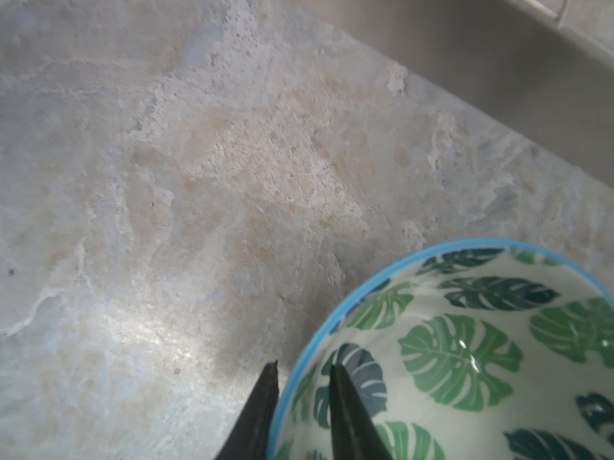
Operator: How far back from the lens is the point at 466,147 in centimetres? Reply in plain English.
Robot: Depth: 12.8 centimeters.
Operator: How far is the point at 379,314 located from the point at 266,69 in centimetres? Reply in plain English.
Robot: Approximately 11.2 centimeters.
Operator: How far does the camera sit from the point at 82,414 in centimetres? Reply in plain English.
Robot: The point at 82,414 sits about 11.0 centimeters away.
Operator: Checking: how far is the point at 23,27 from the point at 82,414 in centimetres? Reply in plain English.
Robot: Approximately 15.3 centimeters.
